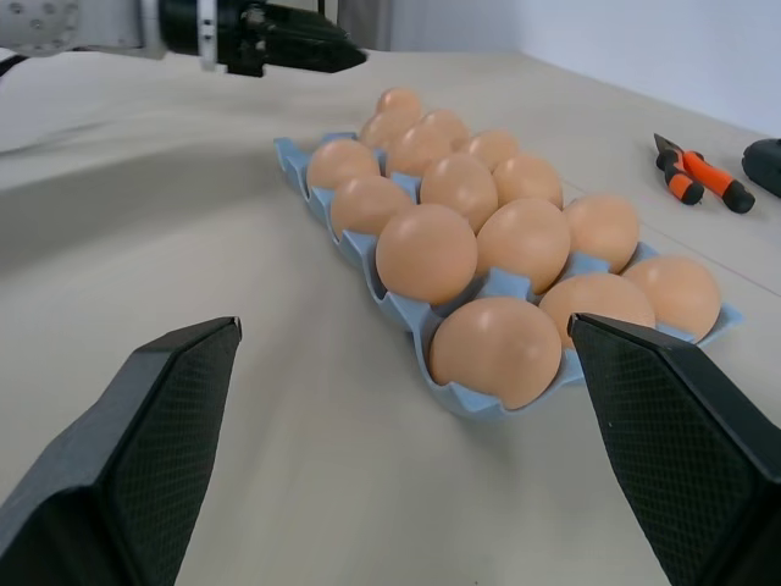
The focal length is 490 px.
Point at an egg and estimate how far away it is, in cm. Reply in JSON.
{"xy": [497, 347], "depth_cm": 16.4}
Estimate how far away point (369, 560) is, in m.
0.14
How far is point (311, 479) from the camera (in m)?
0.16
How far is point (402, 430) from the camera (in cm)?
17.7
